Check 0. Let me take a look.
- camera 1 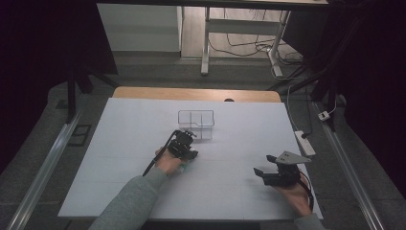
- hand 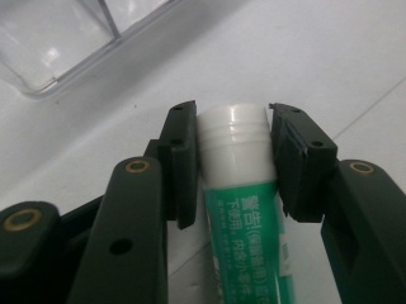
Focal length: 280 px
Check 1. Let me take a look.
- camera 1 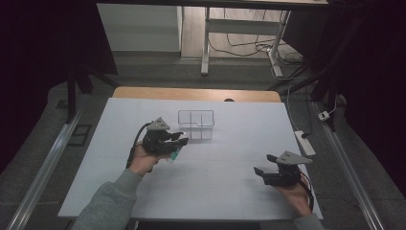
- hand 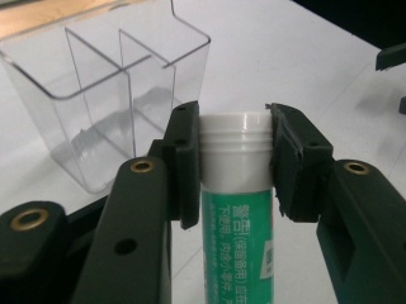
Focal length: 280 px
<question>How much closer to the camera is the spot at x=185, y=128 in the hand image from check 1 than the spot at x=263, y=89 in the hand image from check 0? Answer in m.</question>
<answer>0.026 metres</answer>
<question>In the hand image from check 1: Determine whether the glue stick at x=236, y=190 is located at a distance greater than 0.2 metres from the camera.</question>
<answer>no</answer>
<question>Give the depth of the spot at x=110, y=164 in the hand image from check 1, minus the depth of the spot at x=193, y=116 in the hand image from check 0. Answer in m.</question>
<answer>0.120 metres</answer>
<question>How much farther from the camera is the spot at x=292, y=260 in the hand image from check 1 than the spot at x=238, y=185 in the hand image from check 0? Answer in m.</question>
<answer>0.122 metres</answer>
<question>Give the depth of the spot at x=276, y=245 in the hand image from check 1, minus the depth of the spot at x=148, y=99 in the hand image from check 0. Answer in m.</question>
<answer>0.098 metres</answer>
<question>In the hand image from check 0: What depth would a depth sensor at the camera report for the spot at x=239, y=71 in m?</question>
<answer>0.120 metres</answer>
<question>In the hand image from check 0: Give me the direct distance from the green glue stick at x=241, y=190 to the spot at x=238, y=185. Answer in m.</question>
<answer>0.002 metres</answer>
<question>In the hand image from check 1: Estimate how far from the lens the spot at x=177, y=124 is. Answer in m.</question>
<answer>0.097 metres</answer>
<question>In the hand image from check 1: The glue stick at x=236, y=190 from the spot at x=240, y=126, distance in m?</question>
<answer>0.024 metres</answer>
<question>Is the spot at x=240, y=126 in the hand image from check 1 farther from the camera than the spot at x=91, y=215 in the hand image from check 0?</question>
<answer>yes</answer>
